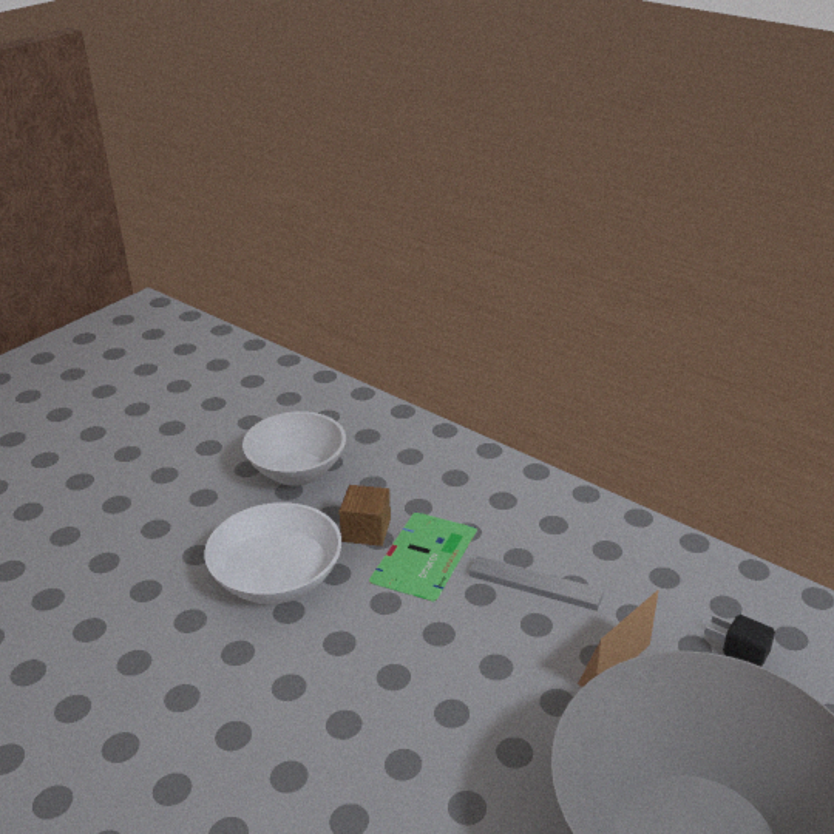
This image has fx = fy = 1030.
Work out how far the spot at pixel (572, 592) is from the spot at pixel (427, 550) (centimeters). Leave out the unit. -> 11.6
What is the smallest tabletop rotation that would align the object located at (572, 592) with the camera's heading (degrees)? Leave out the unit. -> 66
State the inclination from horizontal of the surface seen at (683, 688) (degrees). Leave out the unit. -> 60
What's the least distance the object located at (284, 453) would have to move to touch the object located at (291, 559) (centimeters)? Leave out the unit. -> 2.9
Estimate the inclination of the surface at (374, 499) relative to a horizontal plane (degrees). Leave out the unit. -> 1
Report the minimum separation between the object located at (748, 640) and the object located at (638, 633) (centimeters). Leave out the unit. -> 3.6
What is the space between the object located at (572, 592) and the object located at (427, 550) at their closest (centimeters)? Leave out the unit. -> 1.3
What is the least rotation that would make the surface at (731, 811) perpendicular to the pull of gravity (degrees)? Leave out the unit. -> 0
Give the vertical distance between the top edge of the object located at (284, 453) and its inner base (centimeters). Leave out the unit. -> 2.8
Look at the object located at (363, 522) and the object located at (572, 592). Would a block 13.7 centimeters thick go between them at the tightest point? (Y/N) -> N
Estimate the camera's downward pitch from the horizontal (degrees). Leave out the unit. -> 35
